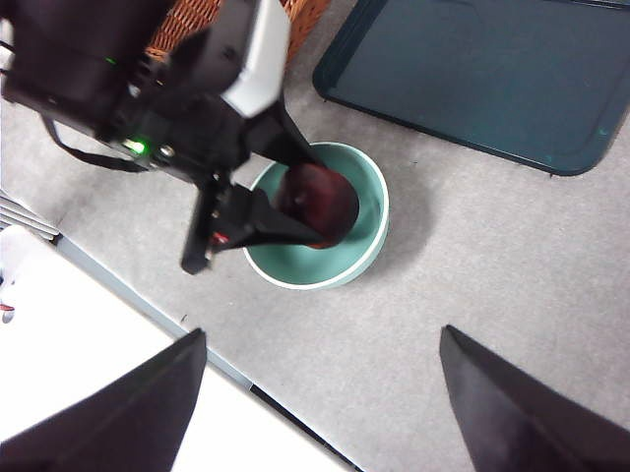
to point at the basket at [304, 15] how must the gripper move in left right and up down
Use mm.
18mm left and 115mm up.
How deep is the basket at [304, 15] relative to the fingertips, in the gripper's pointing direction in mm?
386mm.
